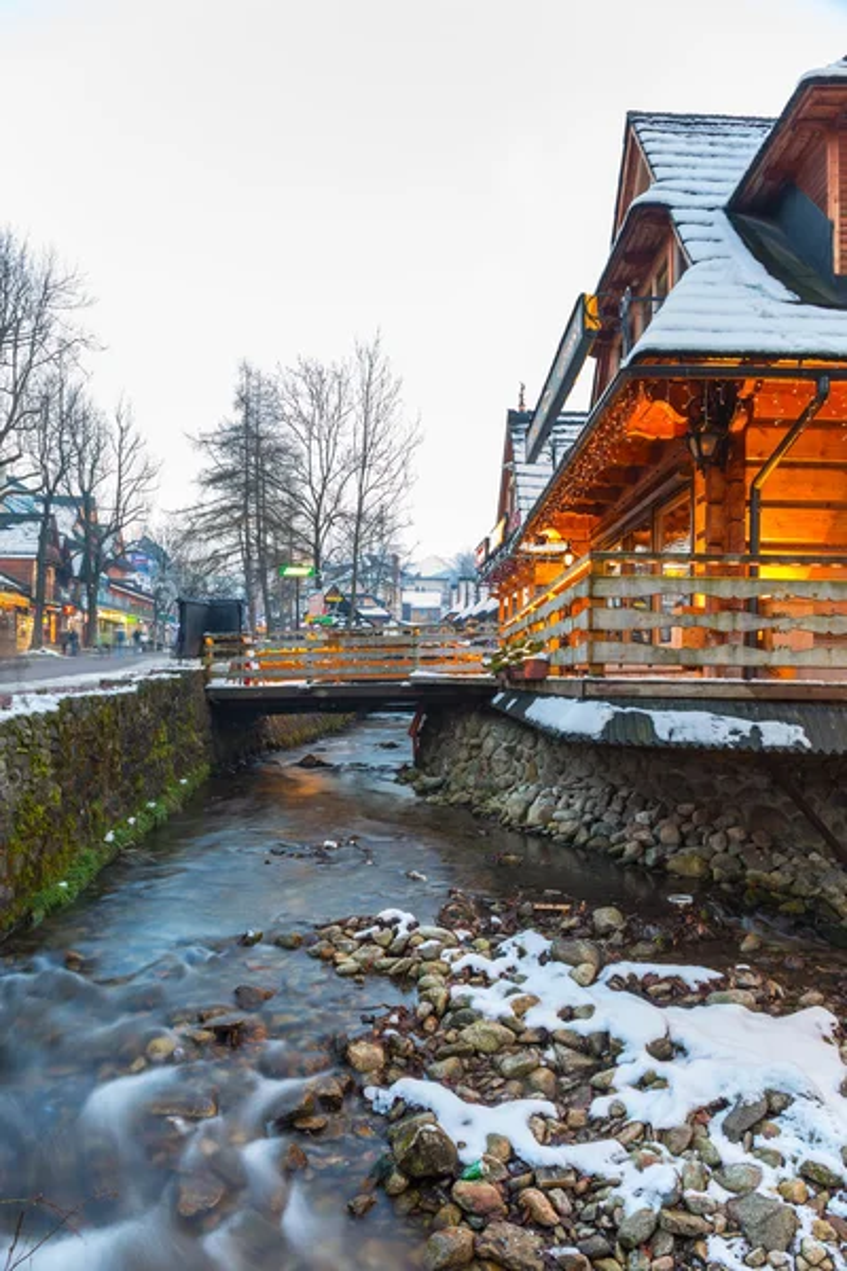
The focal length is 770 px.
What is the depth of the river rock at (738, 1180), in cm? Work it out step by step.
Opposite edges: (715, 1180), (761, 1172)
Physical size ≈ 23.2 cm
Size in pixels = √((761 − 715)² + (1180 − 1172)²) = 47 px
Distance from the camera = focal length × physical size ÷ size in pixels = 770 × 23.2 ÷ 47 = 380.1 cm
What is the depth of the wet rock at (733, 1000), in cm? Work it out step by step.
Opposite edges: (706, 997), (756, 1003)
Physical size ≈ 35.9 cm
Size in pixels = √((756 − 706)² + (1003 − 997)²) = 50 px
Distance from the camera = focal length × physical size ÷ size in pixels = 770 × 35.9 ÷ 50 = 552.9 cm
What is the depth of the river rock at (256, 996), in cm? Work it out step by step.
Opposite edges: (233, 991), (274, 995)
Physical size ≈ 32.0 cm
Size in pixels = √((274 − 233)² + (995 − 991)²) = 41 px
Distance from the camera = focal length × physical size ÷ size in pixels = 770 × 32.0 ÷ 41 = 601.0 cm
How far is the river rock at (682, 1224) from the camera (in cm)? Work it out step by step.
Opposite edges: (659, 1219), (711, 1229)
Physical size ≈ 24.7 cm
Size in pixels = √((711 − 659)² + (1229 − 1219)²) = 53 px
Distance from the camera = focal length × physical size ÷ size in pixels = 770 × 24.7 ÷ 53 = 358.8 cm
